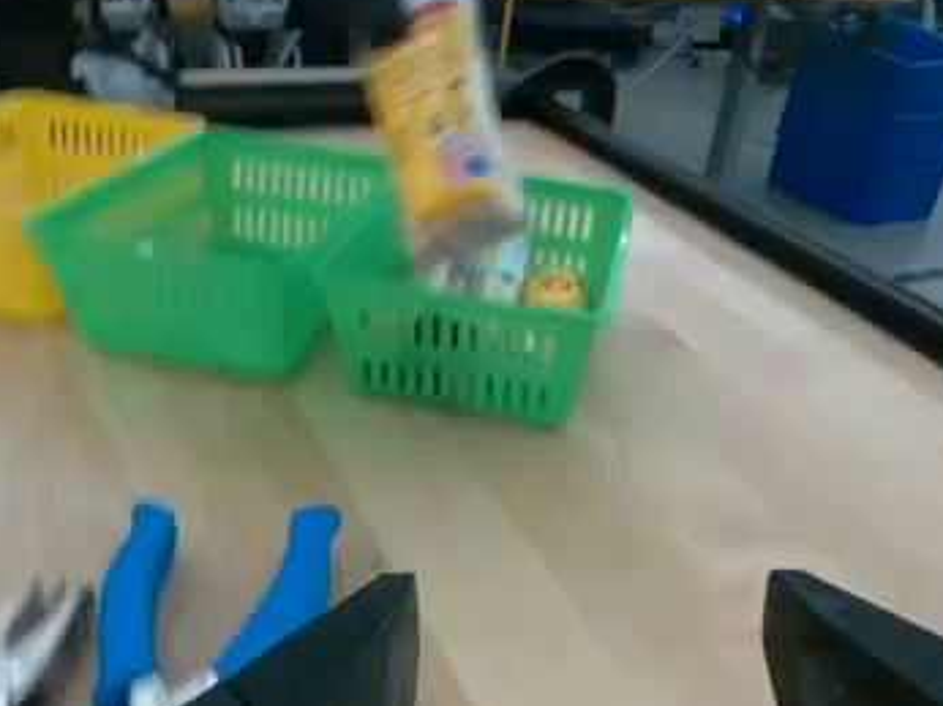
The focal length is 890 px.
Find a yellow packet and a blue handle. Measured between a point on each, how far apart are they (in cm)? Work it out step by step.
Yellow packet: at (431, 91), depth ≈ 24.8 cm
Blue handle: at (134, 581), depth ≈ 24.4 cm
Gap in the image plane ≈ 16.0 cm
Depth gap = 24.8 − 24.4 = 0.4 cm
Straight-line distance = √(gap in the image plane² + depth gap²) = √(16.0² + 0.4²) = 16.0 cm
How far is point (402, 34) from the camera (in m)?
0.25
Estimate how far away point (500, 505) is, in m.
0.31
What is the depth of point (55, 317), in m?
0.39
